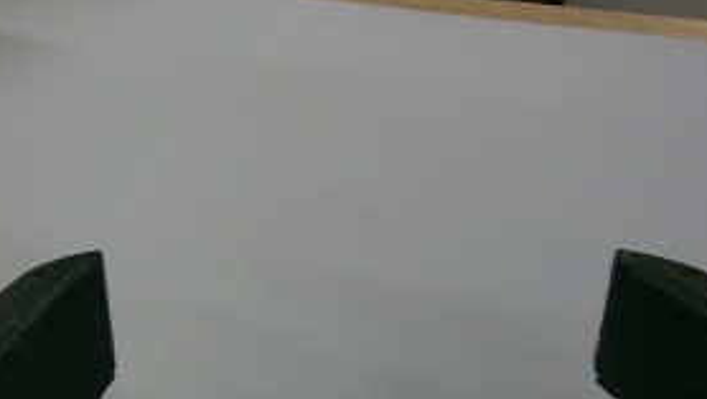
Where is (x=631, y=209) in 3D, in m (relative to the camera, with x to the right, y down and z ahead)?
(0.112, 0.005, 0.233)

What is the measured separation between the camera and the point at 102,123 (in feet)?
0.940

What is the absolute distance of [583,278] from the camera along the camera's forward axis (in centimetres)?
20.3

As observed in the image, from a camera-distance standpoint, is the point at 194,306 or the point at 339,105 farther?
the point at 339,105

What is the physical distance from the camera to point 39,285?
7.8 cm

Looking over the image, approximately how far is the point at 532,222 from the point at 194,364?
0.463 ft

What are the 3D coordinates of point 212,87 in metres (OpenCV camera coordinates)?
(-0.081, -0.064, 0.316)

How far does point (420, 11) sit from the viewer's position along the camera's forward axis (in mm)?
404

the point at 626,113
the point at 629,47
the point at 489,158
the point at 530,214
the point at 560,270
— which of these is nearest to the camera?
the point at 560,270

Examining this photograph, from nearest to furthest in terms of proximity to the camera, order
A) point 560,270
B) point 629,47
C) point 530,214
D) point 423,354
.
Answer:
1. point 423,354
2. point 560,270
3. point 530,214
4. point 629,47

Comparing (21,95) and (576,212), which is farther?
(21,95)

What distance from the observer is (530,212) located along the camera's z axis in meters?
0.231

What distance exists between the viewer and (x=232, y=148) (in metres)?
0.268

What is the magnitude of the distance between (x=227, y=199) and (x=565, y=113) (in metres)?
0.176

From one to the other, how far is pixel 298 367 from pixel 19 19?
385mm

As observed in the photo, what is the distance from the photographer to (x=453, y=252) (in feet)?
0.697

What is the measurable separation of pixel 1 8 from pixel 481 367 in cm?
45.5

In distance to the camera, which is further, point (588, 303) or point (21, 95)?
point (21, 95)

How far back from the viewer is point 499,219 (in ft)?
0.746

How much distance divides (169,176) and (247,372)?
0.116m

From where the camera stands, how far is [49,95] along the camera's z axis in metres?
0.312

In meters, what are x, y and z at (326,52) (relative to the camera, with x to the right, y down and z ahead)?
(-0.018, -0.092, 0.353)

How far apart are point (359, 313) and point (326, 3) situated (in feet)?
0.965
